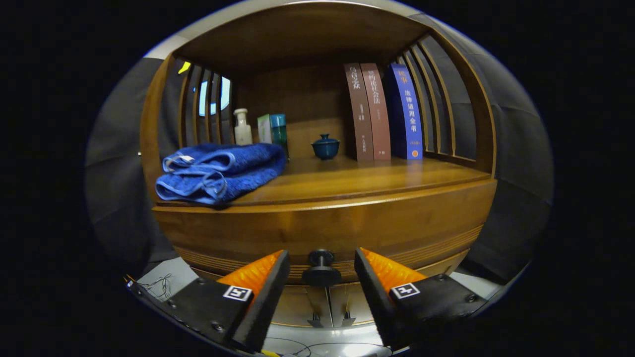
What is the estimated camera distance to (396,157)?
33.4cm

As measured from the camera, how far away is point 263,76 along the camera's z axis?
39.6 centimetres

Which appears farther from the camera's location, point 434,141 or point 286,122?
point 286,122

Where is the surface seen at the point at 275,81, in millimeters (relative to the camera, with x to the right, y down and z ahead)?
(-146, -382, 404)

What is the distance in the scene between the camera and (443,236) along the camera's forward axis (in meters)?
0.14

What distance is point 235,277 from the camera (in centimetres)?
8.2

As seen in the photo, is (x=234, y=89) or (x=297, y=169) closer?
(x=297, y=169)

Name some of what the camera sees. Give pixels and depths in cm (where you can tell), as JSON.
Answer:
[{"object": "countertop", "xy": [377, 178], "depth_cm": 19.3}, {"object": "pale bottle", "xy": [242, 128], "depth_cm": 35.1}, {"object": "dark round knob", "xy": [321, 265]}, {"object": "small dark lidded cup", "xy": [325, 146], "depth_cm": 35.8}, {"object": "folded blue towel", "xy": [221, 171]}]

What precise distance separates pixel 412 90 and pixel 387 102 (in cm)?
8.3

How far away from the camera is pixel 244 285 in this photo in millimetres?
75

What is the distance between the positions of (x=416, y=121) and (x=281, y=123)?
0.999ft

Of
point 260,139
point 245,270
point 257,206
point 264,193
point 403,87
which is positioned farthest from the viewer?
point 260,139

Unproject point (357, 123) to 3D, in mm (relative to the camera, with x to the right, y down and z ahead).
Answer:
(74, -145, 304)

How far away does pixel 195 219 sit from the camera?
0.14 m

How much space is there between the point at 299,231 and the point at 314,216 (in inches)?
0.88

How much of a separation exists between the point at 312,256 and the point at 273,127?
333 mm

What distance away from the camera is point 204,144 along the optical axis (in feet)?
0.81

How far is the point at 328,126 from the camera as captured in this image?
0.45 meters
